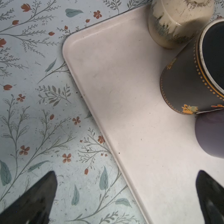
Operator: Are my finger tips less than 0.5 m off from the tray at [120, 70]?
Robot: yes
